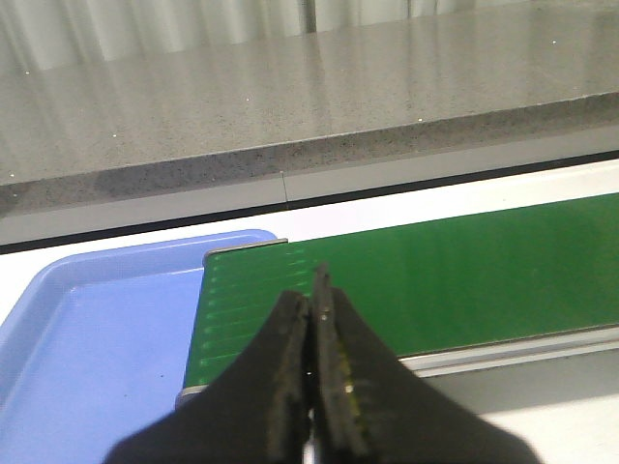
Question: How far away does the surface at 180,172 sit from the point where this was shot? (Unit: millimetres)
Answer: 583 millimetres.

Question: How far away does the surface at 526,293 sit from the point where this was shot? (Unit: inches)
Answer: 13.6 inches.

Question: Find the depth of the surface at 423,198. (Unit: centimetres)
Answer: 60.8 centimetres.

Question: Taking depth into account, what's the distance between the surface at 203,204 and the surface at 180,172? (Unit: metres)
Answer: 0.055 metres.

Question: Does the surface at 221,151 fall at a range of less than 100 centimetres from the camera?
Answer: Yes.

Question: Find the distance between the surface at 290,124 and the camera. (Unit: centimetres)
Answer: 62.7 centimetres.

